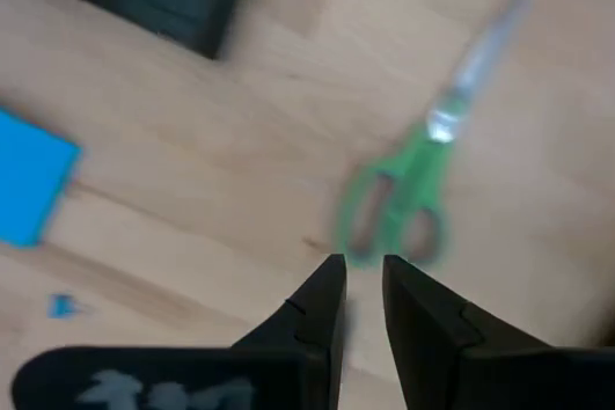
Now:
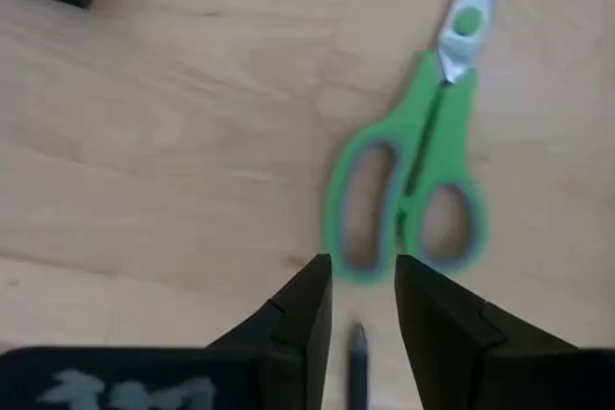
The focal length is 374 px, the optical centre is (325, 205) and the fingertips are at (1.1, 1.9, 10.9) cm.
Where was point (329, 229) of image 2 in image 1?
[341, 228]
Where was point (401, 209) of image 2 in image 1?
[393, 221]
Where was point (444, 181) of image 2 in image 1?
[424, 206]
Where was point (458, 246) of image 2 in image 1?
[428, 253]
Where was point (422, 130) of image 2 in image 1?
[411, 170]
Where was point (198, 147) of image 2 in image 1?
[264, 156]
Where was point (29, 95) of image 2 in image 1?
[165, 106]
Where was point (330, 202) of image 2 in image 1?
[344, 209]
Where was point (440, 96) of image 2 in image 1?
[427, 150]
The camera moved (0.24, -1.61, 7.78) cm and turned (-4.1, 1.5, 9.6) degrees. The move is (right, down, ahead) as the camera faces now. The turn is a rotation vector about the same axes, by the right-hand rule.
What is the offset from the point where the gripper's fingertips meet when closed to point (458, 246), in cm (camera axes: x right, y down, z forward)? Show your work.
Same point in image 1: (428, 253)
Lens distortion: small
Corrected for the turn = (428, 253) rotated by (4.1, -1.5, -9.6) degrees = (421, 209)
Shift in x = 421 - 458 = -37 px
Pixels from centre = 421 - 325 = 96 px
Depth = (focal length * move right - pixels from centre * move ahead) / shift = (374 * 0.24 - 96 * 7.78) / (-37) = (89.76 - 746.88) / (-37) = -657.12 / (-37) = 17.8 cm
Right of the camera = (x - centre x) * depth / focal length = (458 - 325) * 17.8 / 374 = 6.3 cm
Down from the camera = (y - centre y) * depth / focal length = (246 - 205) * 17.8 / 374 = 2.0 cm
From the fingertips = (right, down, depth) - fingertips = (6.3, 2.0, 17.8) - (1.1, 1.9, 10.9) = (5.2, 0.1, 6.9) cm
Between the fingers? no
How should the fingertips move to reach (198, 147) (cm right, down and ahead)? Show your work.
Same point in image 1: (264, 156)
Lens distortion: small
Corrected for the turn = (264, 156) rotated by (4.1, -1.5, -9.6) degrees = (243, 140)
Shift in x = 243 - 198 = 45 px
Pixels from centre = 243 - 325 = -82 px
Depth = (focal length * move right - pixels from centre * move ahead) / shift = (374 * 0.24 - (-82) * 7.78) / 45 = (89.76 - (-637.96)) / 45 = 727.72 / 45 = 16.2 cm
Right of the camera = (x - centre x) * depth / focal length = (198 - 325) * 16.2 / 374 = -5.5 cm
Down from the camera = (y - centre y) * depth / focal length = (147 - 205) * 16.2 / 374 = -2.5 cm
From the fingertips = (right, down, depth) - fingertips = (-5.5, -2.5, 16.2) - (1.1, 1.9, 10.9) = (-6.6, -4.4, 5.3) cm
Between the fingers? no
